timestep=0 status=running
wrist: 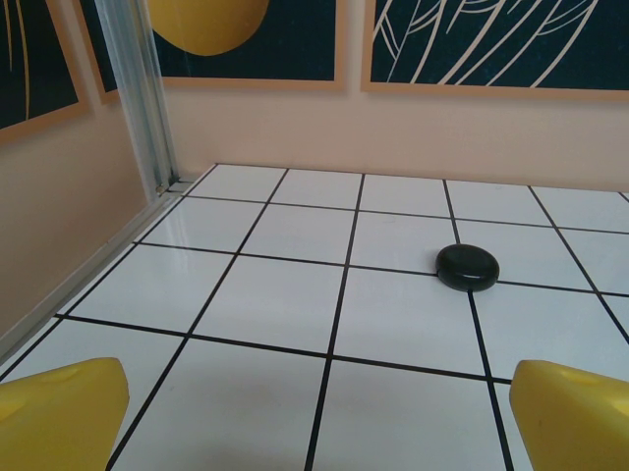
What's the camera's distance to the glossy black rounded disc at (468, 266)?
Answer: Around 30.8 centimeters.
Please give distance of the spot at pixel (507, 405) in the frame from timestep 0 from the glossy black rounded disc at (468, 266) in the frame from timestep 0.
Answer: Around 11.4 centimeters.
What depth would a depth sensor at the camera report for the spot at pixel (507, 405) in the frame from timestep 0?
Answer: Around 22.2 centimeters.
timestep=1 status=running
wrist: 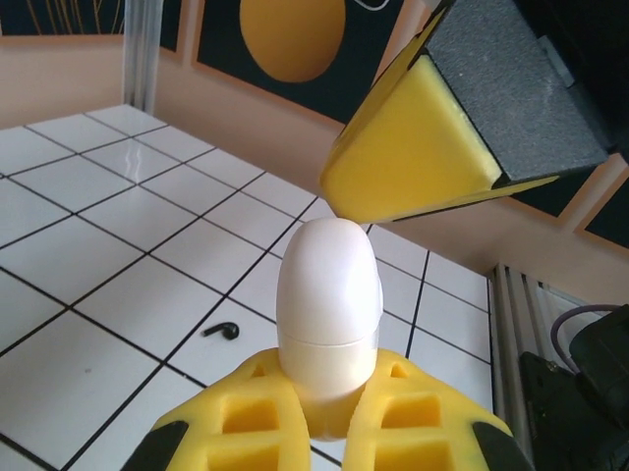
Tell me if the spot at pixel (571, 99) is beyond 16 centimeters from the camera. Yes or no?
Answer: No.
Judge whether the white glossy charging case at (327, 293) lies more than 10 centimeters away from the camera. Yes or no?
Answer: No.
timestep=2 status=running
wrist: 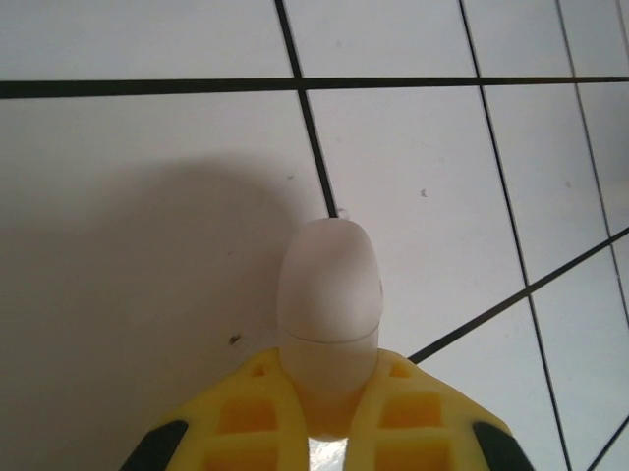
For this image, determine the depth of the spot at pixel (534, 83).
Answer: Around 20.4 centimeters.
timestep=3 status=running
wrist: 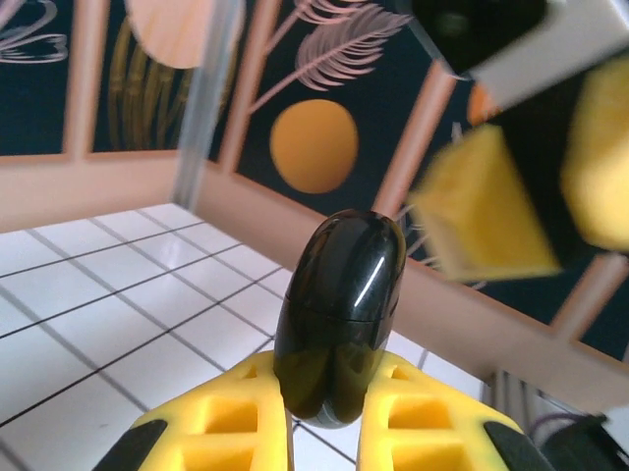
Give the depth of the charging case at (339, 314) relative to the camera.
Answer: Around 6.8 centimeters.
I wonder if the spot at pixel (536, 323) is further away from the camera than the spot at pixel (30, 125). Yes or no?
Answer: Yes.
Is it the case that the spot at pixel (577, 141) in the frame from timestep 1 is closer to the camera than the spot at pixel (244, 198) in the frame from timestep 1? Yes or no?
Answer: Yes.
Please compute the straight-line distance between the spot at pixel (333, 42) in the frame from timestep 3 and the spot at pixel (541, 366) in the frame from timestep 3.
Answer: Around 66.5 centimeters.
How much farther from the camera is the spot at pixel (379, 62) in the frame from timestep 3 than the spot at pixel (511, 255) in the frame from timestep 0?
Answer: 31.3 centimeters.
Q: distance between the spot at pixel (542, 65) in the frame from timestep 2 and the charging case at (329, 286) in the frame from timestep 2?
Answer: Around 21.4 centimeters.
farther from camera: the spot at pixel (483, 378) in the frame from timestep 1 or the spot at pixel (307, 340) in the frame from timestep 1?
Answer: The spot at pixel (483, 378) in the frame from timestep 1.
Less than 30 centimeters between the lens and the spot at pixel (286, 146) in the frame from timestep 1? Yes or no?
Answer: No.
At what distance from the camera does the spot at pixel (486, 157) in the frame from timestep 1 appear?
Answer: Around 8.6 centimeters.
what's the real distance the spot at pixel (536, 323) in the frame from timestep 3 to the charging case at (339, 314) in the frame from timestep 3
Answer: Around 69.4 centimeters.
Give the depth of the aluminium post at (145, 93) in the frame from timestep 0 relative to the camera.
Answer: Around 47.5 centimeters.
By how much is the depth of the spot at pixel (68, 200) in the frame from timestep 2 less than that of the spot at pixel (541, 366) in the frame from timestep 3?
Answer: 56.8 centimeters.
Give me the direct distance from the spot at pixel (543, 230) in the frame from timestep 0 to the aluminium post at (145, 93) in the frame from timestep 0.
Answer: Around 47.6 centimeters.
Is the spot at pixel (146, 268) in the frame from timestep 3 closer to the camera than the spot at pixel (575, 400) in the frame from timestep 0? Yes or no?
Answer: No.
